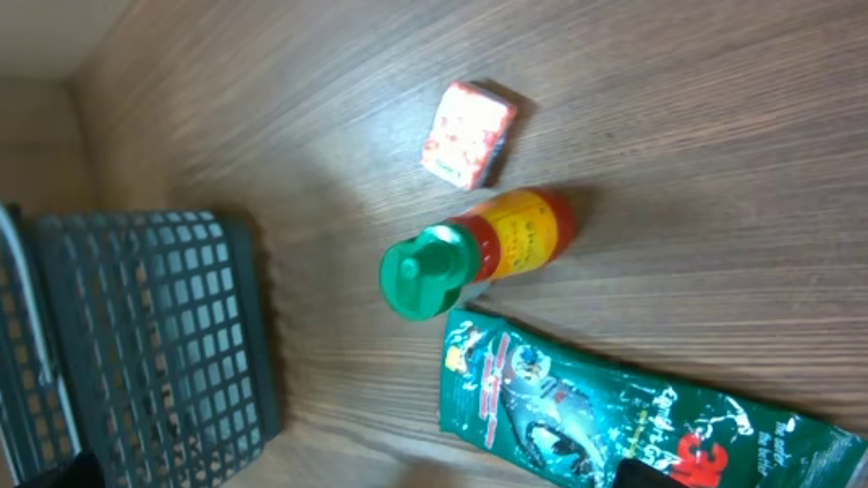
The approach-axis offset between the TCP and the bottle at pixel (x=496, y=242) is 9 inches.
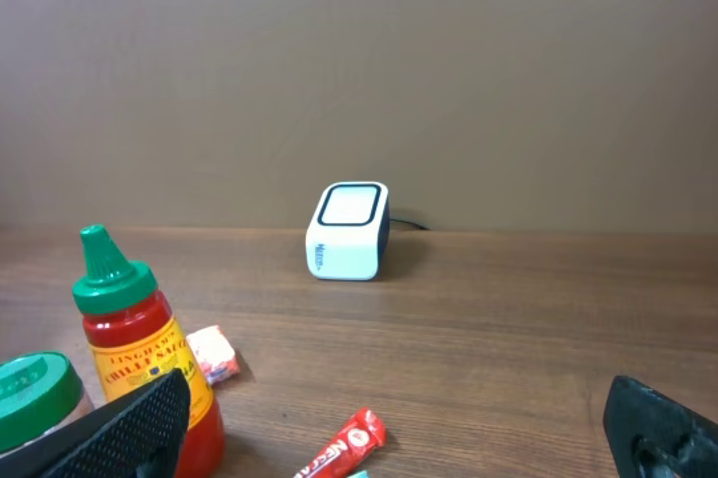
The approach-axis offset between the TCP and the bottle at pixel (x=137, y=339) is 5 inches.
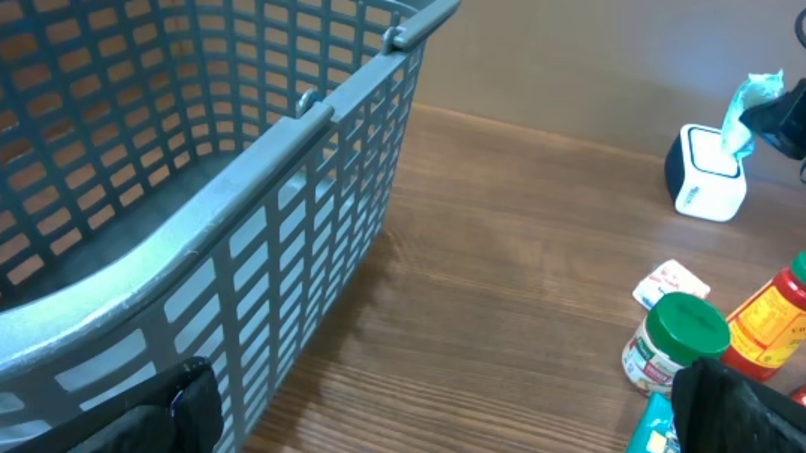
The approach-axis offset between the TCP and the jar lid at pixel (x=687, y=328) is 10 inches.
